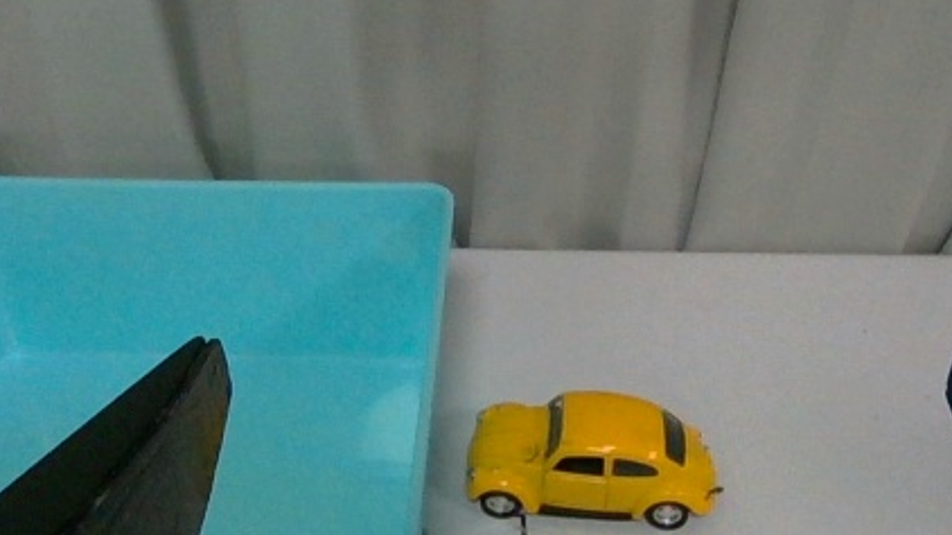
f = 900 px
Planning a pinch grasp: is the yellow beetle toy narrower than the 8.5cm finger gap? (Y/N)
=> Y
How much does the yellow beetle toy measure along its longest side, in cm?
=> 10.3cm
